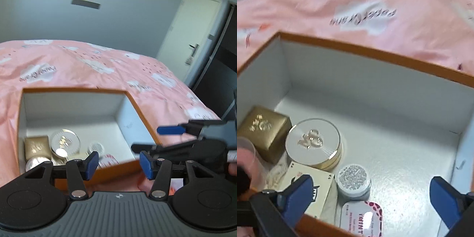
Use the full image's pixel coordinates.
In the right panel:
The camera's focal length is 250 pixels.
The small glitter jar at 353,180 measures 4.0 centimeters across.
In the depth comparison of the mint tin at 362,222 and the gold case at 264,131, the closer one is the mint tin.
